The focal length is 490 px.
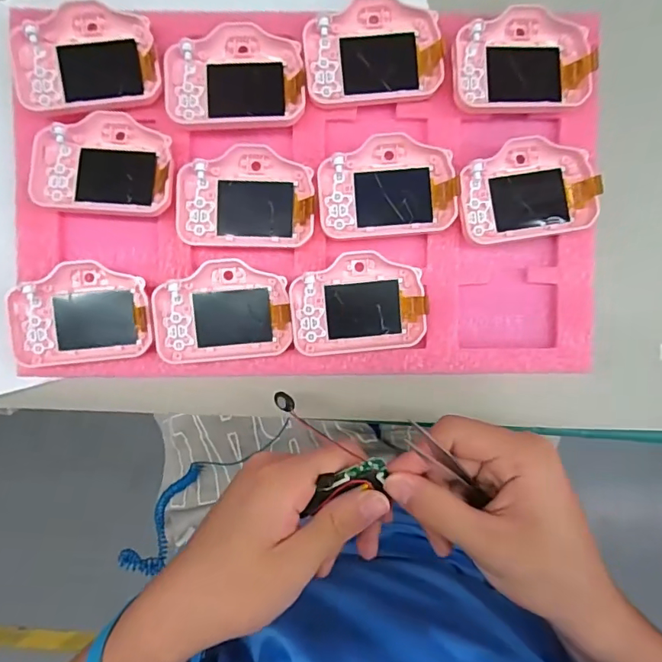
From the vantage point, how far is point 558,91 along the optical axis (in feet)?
1.013

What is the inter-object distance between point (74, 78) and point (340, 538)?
31.7cm

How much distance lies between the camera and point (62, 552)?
134.4cm

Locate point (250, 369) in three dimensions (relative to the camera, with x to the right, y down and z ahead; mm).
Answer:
(-52, 25, 316)

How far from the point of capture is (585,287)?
31.5 cm

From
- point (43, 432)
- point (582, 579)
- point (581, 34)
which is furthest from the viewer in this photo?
point (43, 432)

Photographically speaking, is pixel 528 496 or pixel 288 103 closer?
pixel 528 496

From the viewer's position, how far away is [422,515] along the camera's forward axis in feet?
0.853

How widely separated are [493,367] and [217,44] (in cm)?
26.9

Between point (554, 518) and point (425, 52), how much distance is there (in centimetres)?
28.0

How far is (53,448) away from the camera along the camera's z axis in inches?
50.77

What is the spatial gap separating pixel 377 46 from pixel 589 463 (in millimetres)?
1066

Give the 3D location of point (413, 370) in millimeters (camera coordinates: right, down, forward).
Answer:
(54, 26, 318)

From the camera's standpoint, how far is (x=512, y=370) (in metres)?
0.319

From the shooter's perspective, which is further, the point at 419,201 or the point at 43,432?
the point at 43,432

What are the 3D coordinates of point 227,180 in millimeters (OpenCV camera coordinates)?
(-65, -95, 308)

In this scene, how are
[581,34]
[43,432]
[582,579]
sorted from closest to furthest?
[582,579] < [581,34] < [43,432]

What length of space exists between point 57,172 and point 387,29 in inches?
8.90

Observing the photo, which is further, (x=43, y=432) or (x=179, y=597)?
(x=43, y=432)

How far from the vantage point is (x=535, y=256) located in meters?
0.321

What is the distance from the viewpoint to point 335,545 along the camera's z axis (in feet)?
0.850

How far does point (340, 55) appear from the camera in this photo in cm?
30.4

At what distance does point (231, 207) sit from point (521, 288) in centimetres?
19.5
